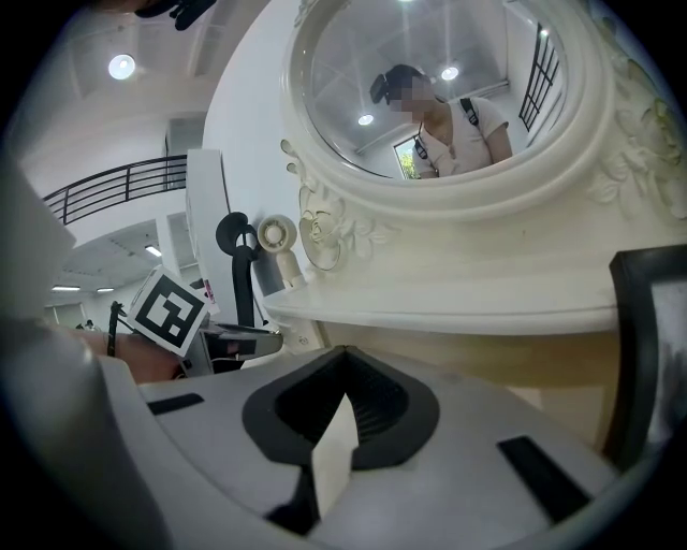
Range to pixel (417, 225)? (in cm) Approximately 18.6 cm.
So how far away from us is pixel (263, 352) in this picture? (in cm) Approximately 19.4 cm.
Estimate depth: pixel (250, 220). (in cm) Approximately 68.2 cm.
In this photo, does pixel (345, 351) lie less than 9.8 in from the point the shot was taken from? Yes.
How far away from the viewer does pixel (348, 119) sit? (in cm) Approximately 22.3 cm.
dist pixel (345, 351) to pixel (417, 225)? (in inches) Approximately 6.4 in.
